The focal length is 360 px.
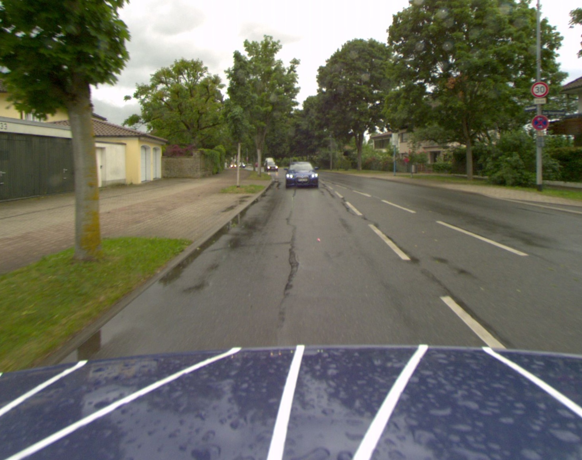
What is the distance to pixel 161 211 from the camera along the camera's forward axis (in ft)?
38.2

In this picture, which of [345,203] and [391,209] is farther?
[345,203]

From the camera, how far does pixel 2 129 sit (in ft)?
38.6

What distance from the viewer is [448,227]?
27.2 feet

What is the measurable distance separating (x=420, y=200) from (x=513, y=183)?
5433 mm

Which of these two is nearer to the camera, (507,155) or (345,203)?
(345,203)

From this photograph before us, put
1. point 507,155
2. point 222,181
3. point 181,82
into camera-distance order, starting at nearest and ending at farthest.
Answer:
point 507,155 < point 222,181 < point 181,82

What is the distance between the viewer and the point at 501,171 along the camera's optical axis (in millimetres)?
16779

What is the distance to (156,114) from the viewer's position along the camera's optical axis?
32891mm

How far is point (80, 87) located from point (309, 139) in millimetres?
50945

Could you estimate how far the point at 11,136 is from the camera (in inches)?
484

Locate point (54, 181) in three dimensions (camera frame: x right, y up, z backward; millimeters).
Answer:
(-9323, 1975, -14532)

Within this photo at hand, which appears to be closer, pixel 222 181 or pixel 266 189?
pixel 266 189

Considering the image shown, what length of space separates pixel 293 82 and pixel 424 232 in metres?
21.7

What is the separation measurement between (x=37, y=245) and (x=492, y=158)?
1752 cm

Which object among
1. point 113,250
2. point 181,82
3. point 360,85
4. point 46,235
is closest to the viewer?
point 113,250

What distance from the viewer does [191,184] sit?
22.1 metres

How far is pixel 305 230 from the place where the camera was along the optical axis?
8706 millimetres

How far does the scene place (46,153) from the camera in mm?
13978

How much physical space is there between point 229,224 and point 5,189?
8.37 m

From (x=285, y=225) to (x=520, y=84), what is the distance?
16.5 m

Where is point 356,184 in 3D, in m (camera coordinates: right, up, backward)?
(4.16, 2.89, -22.49)

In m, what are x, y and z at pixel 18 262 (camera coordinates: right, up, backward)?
(-4.32, -0.48, -6.11)
